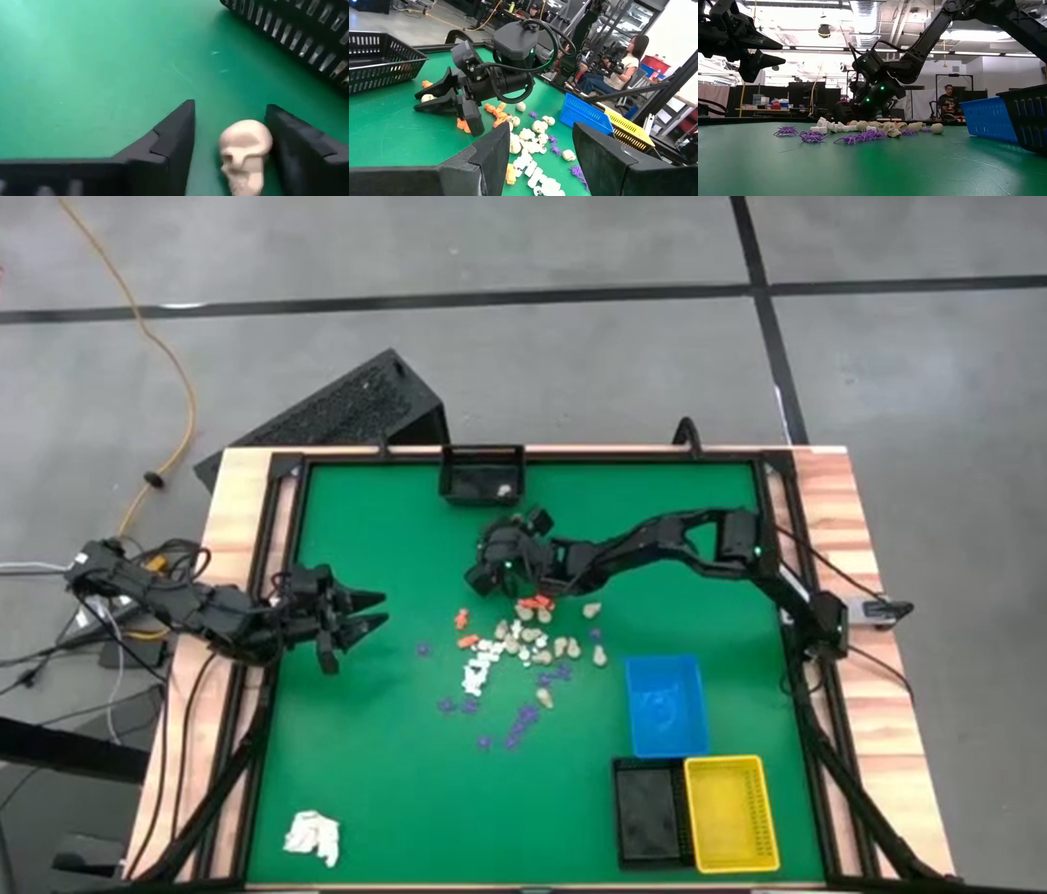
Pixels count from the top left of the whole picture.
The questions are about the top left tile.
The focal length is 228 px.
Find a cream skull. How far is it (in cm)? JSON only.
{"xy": [245, 148], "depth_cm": 8.9}
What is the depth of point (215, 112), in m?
0.111
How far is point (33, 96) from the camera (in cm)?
10.3
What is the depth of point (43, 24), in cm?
13.1
